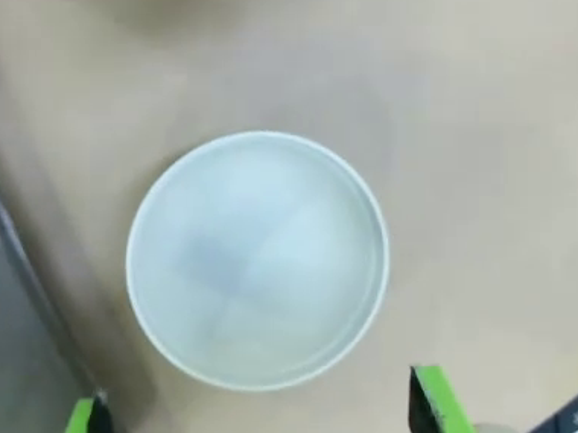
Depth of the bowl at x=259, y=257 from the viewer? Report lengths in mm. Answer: about 261 mm
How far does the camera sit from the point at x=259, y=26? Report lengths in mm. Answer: about 254 mm
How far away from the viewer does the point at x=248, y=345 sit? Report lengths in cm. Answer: about 26.5 cm
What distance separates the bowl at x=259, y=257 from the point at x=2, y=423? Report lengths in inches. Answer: about 6.5 in
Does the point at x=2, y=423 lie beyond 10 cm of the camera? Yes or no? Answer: yes
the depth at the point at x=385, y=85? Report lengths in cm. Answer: about 27.4 cm
